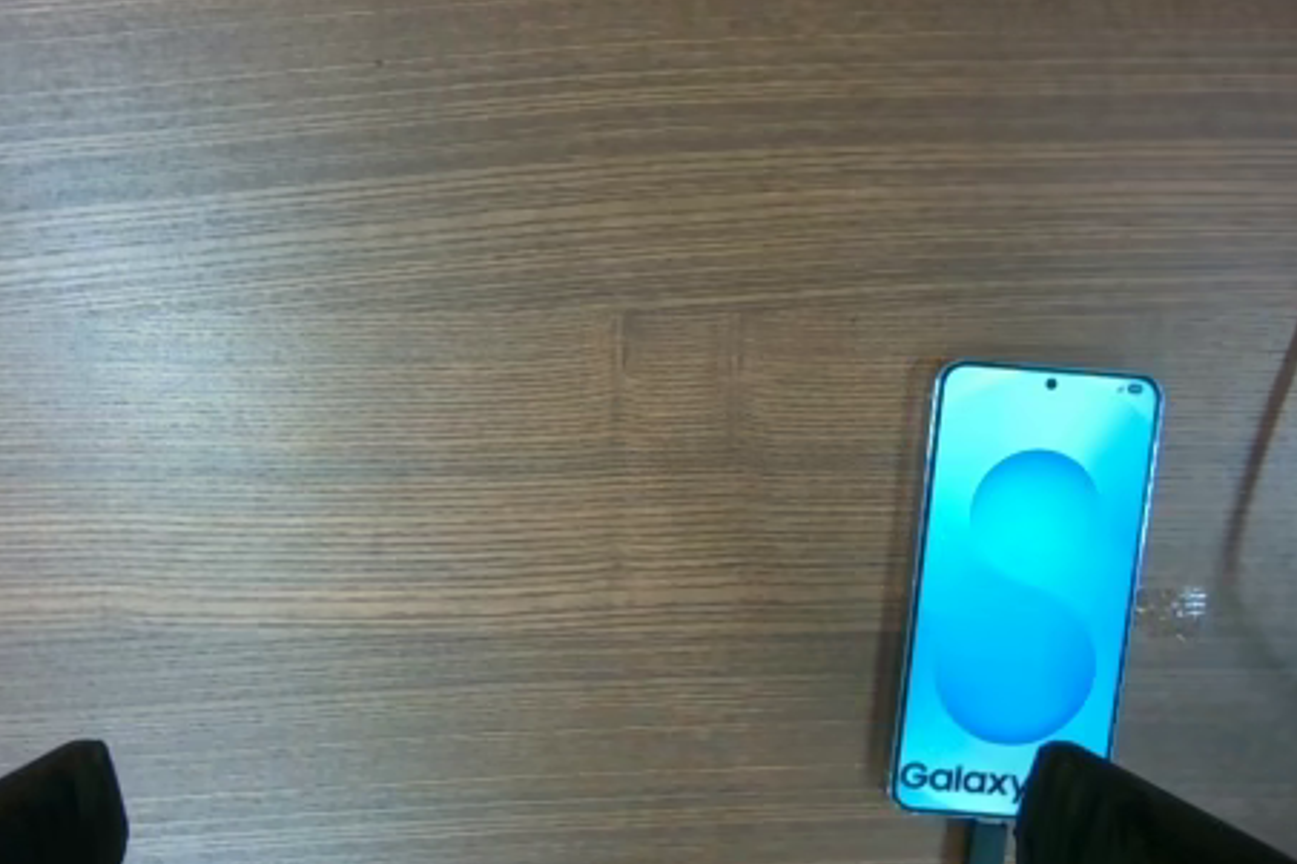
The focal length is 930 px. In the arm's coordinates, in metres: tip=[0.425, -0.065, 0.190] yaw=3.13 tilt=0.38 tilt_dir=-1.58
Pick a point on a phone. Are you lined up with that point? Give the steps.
Phone: at (1043, 432)
Going straight down, the gripper lands at: (579, 521)
Error right in the picture ≈ 0.143 m
Error up in the picture ≈ 0.031 m
Picture right, in the arm's axes = (cos(yaw), sin(yaw)) = (cos(3.13), sin(3.13)) = (-1.000, 0.012)
Picture up, in the arm's axes = (-sin(yaw), cos(yaw)) = (-0.012, -1.000)
Move = error right × picture right + error up × picture up = 0.143 × (-1.000, 0.012) + 0.031 × (-0.012, -1.000) = (-0.143, -0.029) m
Goal = tip + move = (0.425, -0.065) + (-0.143, -0.029) = (0.282, -0.094) m
Length of the move = √((-0.143)² + (-0.029)²) = 0.146 m
Lined up (within 0.02 m)? 0.146 ≥ 0.02, so no
